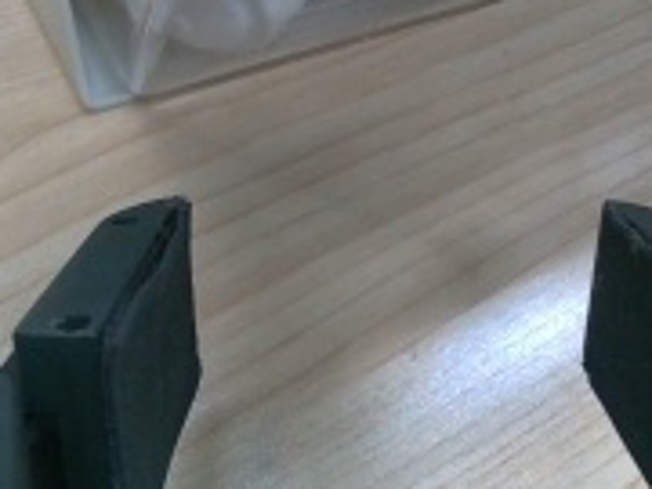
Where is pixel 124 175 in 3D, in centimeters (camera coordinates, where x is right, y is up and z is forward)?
(-3.9, 1.3, 15.5)

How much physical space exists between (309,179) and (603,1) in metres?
0.10

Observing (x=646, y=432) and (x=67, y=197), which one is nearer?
(x=646, y=432)

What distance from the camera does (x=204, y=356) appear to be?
13.7 centimetres

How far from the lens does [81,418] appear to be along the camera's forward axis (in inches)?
2.95

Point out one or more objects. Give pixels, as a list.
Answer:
- clear drawer box (121,16)

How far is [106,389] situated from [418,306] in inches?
3.26

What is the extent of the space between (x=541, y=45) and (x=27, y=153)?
12.1 cm

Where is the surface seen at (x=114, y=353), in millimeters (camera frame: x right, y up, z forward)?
(-20, -10, 74)

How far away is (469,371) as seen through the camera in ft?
0.46

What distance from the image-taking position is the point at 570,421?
5.45 inches

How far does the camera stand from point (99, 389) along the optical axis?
2.91 inches

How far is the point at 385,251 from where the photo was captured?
153 mm

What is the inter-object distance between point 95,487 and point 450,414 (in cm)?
7.5

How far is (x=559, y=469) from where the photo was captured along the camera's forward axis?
0.438 feet

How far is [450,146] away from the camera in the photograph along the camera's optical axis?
171 mm

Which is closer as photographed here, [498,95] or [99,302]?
[99,302]
